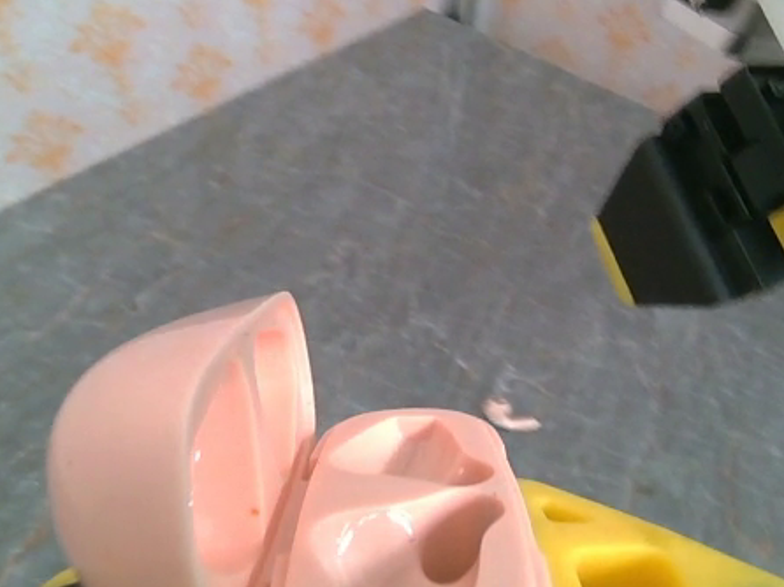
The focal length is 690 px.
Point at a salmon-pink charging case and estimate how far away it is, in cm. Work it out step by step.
Location: (385, 556)
Edge pixels: (50, 485), (515, 485)
Apparent size = 515 − 50 = 465 px
Real size ≈ 4.2 cm
Distance = focal length × real size / apparent size = 690 × 4.2 / 465 = 6.2 cm
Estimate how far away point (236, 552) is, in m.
0.062
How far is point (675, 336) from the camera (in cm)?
46.4
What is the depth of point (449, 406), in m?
0.417
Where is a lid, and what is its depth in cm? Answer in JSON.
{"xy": [181, 436], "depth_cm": 5.1}
